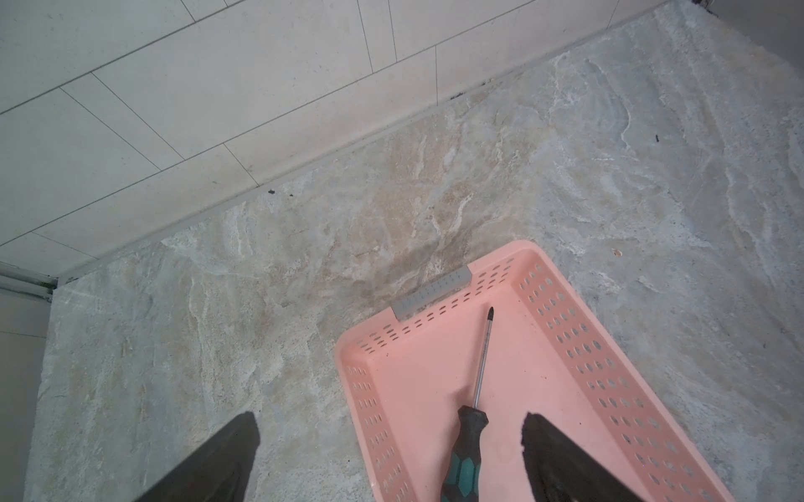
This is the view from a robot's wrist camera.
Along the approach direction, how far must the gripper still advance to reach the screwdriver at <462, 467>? 0.085 m
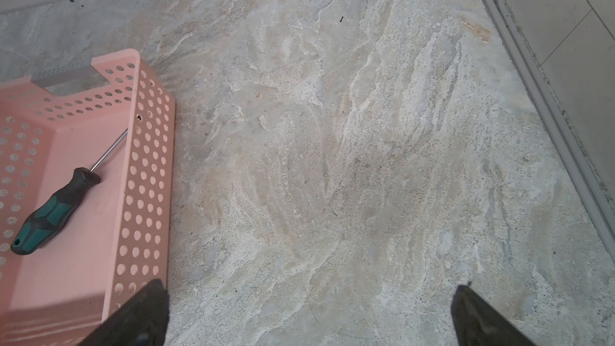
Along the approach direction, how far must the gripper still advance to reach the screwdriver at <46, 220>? 0.183 m
